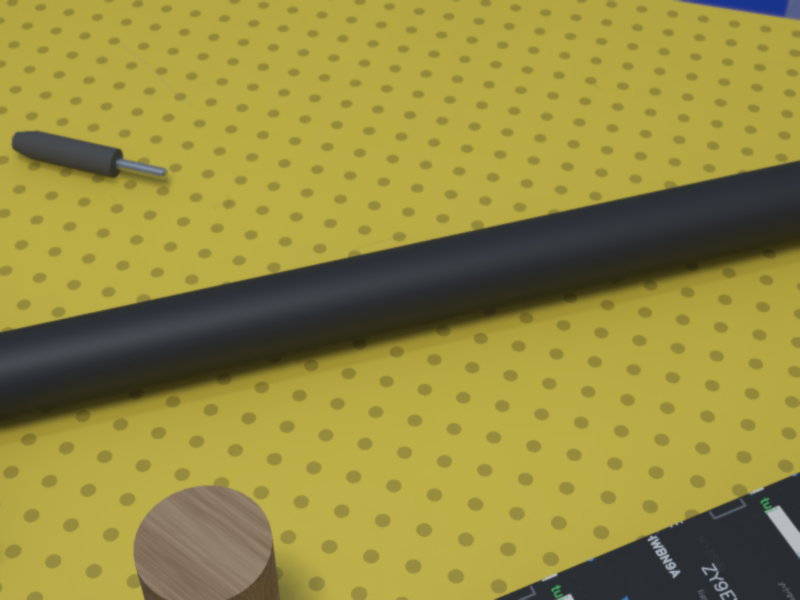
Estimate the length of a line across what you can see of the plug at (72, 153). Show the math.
Physical span ~ 5.6 cm
Endpoints: (12, 140), (167, 174)
Span in the image = sqrt((167 - 12)**2 + (174 - 140)**2) = 159 px
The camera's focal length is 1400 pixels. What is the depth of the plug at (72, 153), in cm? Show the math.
Distance from the camera = focal length * physical span / span in the image = 1400 * 5.6 / 159 = 49.3 cm
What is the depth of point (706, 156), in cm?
47.6
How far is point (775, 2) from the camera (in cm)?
172.0
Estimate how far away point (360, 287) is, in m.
0.404
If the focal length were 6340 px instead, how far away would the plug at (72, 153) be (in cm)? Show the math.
Distance from the camera = focal length * physical span / span in the image = 6340 * 5.6 / 159 = 223.3 cm
